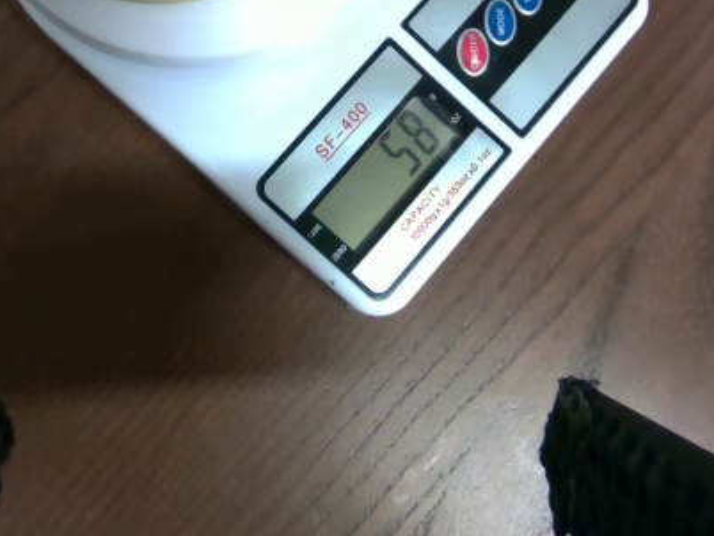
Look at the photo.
Input: Which way is the display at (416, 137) from the fingertips, left or right, and how far? (in mm)
Output: To line the gripper up with the display, it needs to move 43 mm right.
Input: Is the white digital scale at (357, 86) inside 200 mm of the manipulator's finger tips? Return a boolean.
Output: true
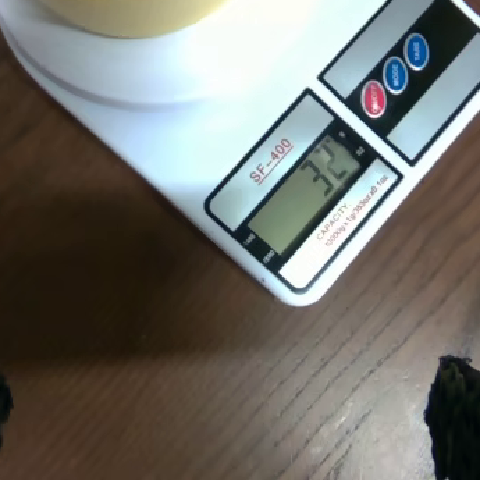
Input: Which way is the scale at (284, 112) from the fingertips, left or right, and how far? (in mm)
Output: To line the gripper up with the scale, it needs to move 27 mm right.
Input: Is the small round pale yellow bowl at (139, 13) inside 170 mm of the manipulator's finger tips? Return a boolean.
Output: true
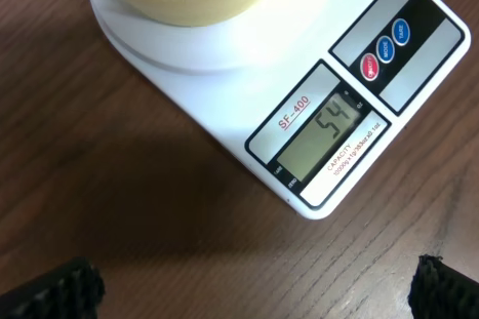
Input: Which way is the scale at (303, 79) from the fingertips, left or right, and how far? (in mm)
Output: To line the gripper up with the scale, it needs to move 25 mm right.
Input: Is the bowl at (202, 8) inside 270 mm of the manipulator's finger tips? Return a boolean.
Output: true
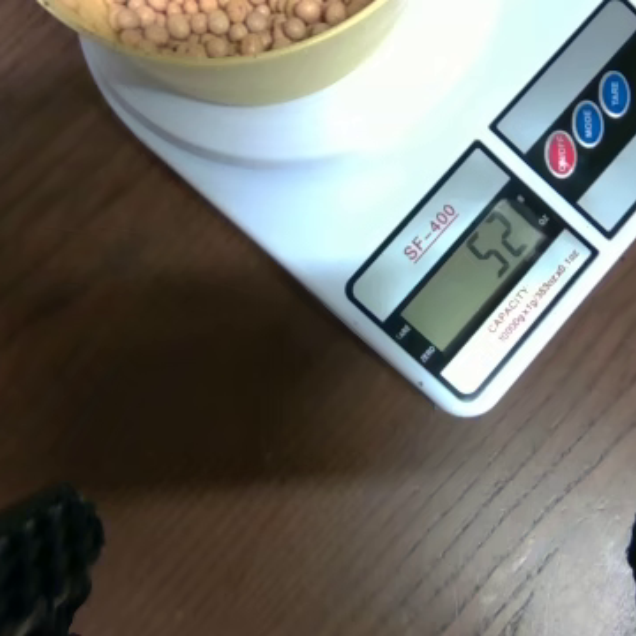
Input: Which way is the bowl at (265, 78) from the fingertips, left or right, and how far? (in mm)
Output: To line the gripper up with the bowl, it needs to move 27 mm left.
Input: Is the scale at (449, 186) inside 200 mm of the manipulator's finger tips? Return a boolean.
Output: true
